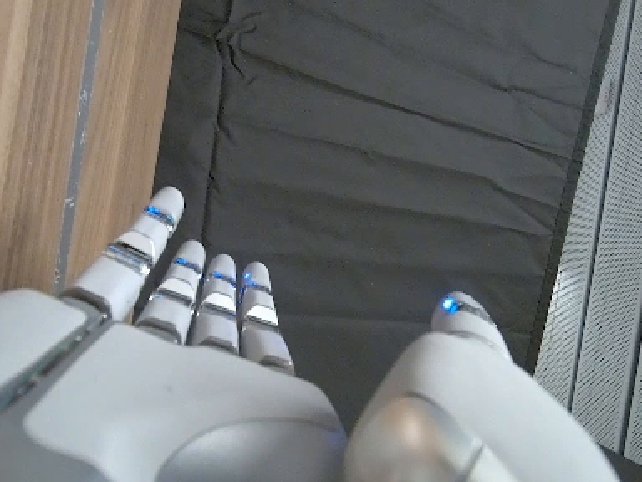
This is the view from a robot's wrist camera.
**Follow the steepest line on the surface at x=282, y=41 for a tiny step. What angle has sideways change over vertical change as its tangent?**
9°

